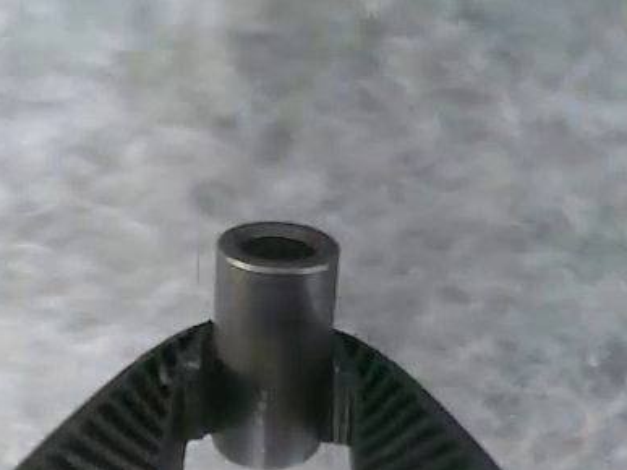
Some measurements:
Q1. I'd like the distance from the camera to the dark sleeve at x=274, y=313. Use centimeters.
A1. Approx. 10.6cm.

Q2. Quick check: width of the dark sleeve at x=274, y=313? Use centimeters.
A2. Approx. 1.8cm.

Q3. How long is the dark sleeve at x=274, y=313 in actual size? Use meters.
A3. Approx. 0.039m.

